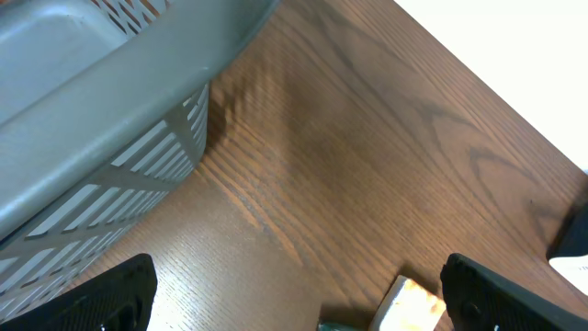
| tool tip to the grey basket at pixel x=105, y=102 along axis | 7 mm |
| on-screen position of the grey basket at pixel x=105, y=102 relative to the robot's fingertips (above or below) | above |
